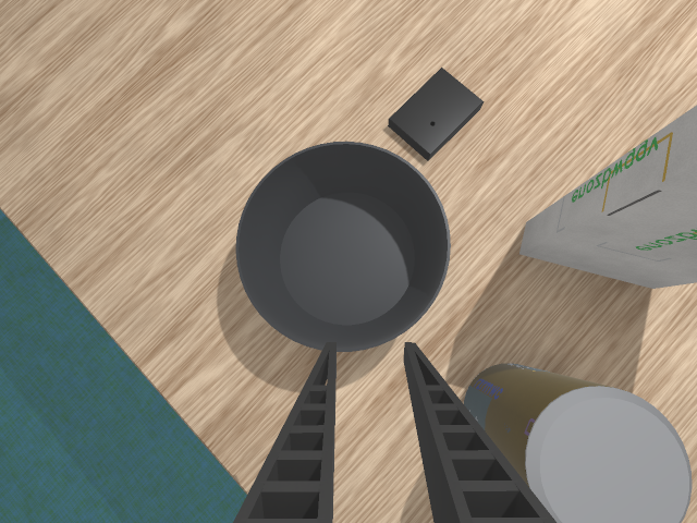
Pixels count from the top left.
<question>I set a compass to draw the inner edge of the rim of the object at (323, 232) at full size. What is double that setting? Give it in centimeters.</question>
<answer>13.1</answer>
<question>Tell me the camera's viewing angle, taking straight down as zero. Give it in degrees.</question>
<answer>10</answer>
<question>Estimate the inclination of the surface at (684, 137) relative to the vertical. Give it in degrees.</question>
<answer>0</answer>
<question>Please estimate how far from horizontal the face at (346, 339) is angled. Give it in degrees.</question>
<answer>74</answer>
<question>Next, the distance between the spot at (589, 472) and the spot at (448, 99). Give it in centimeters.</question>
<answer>26.0</answer>
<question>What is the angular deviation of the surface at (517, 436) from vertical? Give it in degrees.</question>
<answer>0</answer>
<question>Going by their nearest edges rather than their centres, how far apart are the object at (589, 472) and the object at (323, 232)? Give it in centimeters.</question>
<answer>6.0</answer>
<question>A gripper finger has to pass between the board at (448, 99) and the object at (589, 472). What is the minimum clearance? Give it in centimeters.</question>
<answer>16.2</answer>
